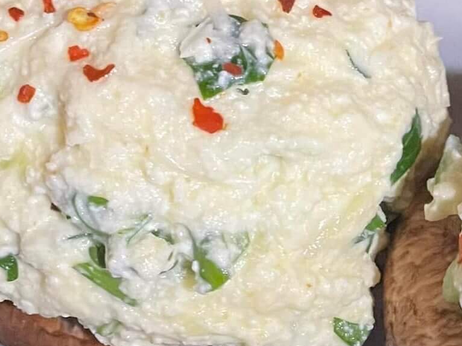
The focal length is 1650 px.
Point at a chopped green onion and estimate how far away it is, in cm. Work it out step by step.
Position in the image: (408, 149)
Edge pixels: (397, 181), (417, 110)
Apparent span = √((417 − 397)² + (181 − 110)²) = 74 px
Real span ≈ 1.1 cm
Depth = focal length × real span ÷ apparent span = 1650 × 1.1 ÷ 74 = 24.5 cm
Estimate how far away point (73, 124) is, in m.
0.216
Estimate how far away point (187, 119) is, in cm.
21.8
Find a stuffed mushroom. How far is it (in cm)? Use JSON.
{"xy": [156, 124], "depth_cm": 21.7}
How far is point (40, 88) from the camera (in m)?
0.219
